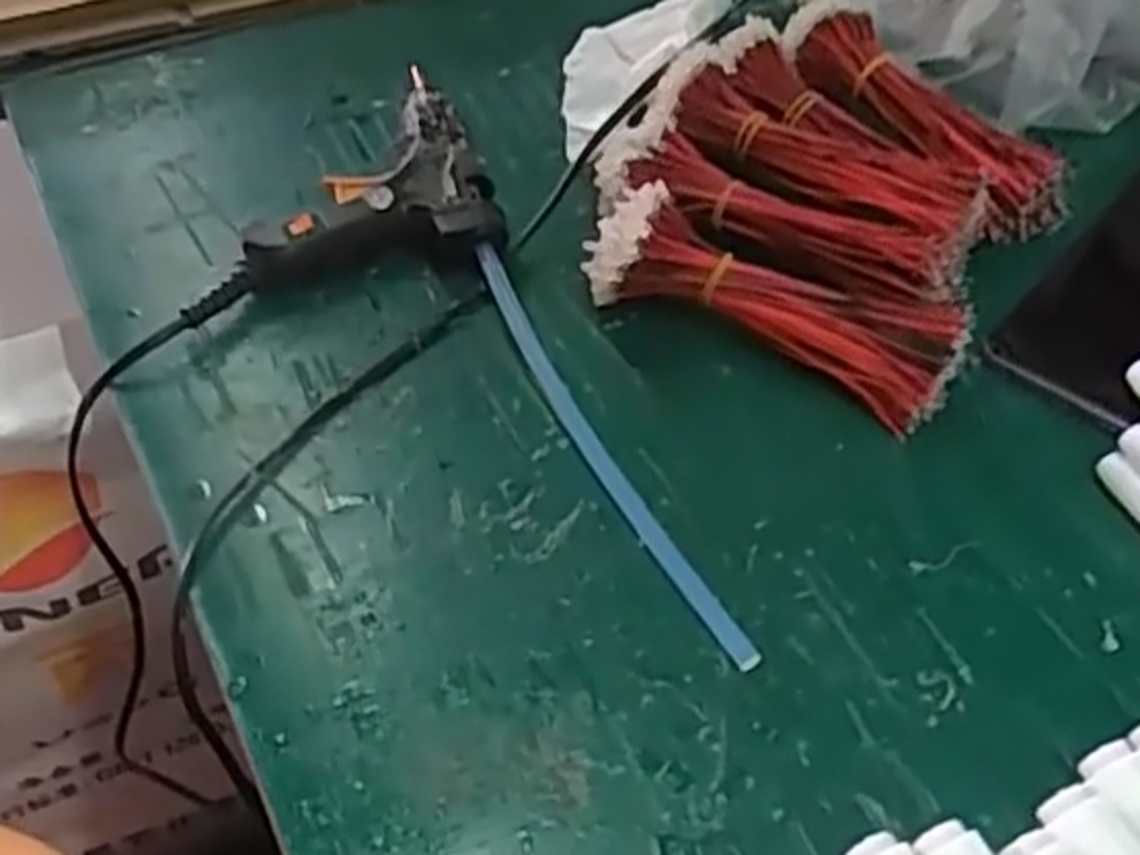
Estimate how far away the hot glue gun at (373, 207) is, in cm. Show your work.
Opposite edges: (251, 292), (447, 99)
Physical span ≈ 12.2 cm
Span in the image = √((447 - 251)² + (292 - 99)²) = 275 px
Focal length ≈ 1210 px
Distance from the camera = focal length · physical span / span in the image = 1210 · 12.2 / 275 = 53.7 cm
